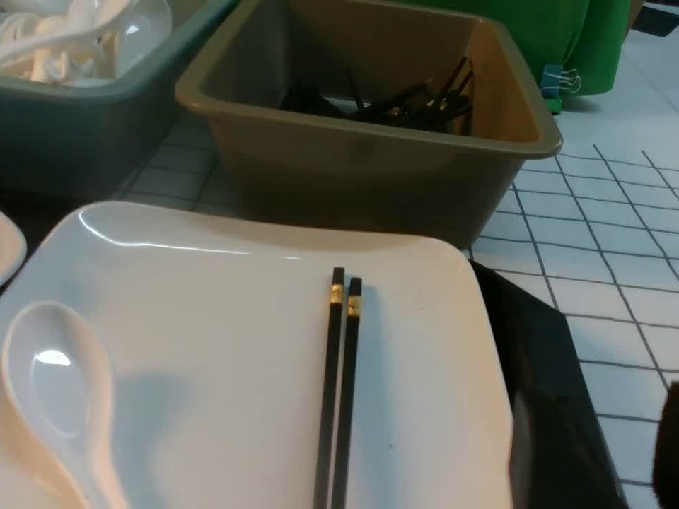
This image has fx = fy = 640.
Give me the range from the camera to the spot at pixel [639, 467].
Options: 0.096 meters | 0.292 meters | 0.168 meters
0.292 meters
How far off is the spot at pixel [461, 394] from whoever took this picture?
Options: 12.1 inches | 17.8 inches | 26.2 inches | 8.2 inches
12.1 inches
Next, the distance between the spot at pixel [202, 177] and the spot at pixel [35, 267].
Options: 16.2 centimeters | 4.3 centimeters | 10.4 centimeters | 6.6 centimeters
16.2 centimeters
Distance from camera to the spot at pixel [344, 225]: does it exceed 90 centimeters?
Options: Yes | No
No
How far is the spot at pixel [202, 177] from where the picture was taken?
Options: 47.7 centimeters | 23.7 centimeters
47.7 centimeters
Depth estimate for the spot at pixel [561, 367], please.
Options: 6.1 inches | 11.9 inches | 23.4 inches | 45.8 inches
11.9 inches
